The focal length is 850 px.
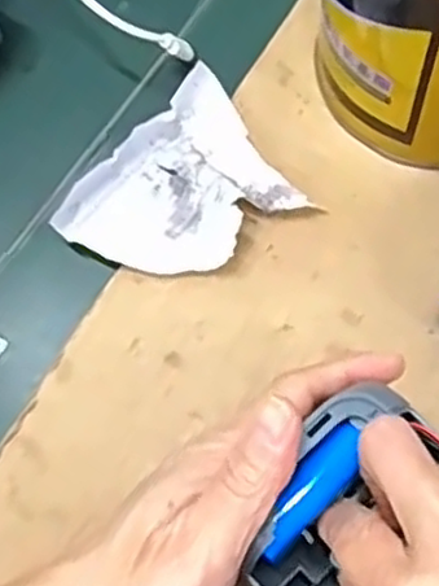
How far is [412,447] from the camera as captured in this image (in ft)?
0.873

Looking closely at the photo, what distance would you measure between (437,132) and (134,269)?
14.9cm

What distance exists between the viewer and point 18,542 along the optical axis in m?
0.359

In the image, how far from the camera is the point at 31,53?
1.431ft

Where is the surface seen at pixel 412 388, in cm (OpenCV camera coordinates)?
(8.4, 4.1, 36.5)

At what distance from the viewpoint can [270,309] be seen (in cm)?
38.0

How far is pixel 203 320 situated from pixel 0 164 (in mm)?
126

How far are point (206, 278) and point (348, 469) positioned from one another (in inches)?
4.94

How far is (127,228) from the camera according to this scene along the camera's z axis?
394mm

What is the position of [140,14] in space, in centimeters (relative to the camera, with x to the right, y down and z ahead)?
(-3.9, -14.1, 44.2)

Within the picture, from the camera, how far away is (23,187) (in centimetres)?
41.5

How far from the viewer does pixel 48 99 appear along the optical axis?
0.431 m

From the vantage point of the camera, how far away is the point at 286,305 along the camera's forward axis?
0.380 metres

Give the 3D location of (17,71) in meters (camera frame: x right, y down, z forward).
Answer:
(-0.097, -0.108, 0.433)

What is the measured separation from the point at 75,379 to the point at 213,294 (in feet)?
0.225

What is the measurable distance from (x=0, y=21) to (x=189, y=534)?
0.909ft

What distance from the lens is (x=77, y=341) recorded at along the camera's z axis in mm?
382

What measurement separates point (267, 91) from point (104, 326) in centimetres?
13.7
